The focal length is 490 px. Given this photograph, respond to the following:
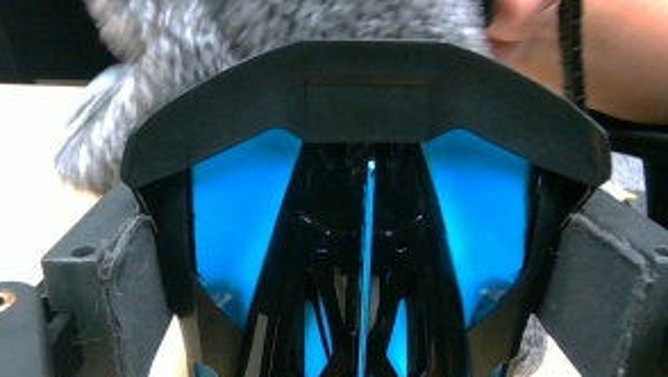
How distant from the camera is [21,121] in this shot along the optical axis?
0.428m

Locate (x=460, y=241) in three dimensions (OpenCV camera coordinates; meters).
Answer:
(0.021, 0.009, 0.084)

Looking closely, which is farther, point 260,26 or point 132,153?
point 260,26

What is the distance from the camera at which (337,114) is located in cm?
7.5

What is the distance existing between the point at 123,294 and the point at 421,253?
4.9cm

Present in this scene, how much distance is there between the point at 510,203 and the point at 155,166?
0.189 ft

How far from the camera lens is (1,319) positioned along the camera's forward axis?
0.212 feet

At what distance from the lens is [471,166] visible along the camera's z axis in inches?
3.16

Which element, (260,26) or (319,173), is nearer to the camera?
(319,173)

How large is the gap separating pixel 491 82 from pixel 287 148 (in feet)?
0.106

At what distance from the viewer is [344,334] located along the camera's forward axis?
0.089 meters

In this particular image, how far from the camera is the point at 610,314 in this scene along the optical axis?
78 mm

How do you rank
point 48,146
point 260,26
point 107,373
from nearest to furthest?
point 107,373
point 260,26
point 48,146

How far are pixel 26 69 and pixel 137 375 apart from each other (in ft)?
4.804

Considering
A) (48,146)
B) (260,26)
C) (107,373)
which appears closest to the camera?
(107,373)

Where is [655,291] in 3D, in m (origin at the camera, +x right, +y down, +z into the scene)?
(0.046, 0.015, 0.071)

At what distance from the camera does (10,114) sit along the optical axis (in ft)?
1.435

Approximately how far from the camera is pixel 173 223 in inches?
3.20

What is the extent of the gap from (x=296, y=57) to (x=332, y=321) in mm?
46

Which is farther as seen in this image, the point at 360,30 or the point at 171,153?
the point at 360,30

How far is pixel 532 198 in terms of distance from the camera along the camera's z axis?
82 mm

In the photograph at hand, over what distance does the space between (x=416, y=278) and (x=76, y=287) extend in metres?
0.055

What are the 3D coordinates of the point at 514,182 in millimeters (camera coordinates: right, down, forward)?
(29, -1, 81)
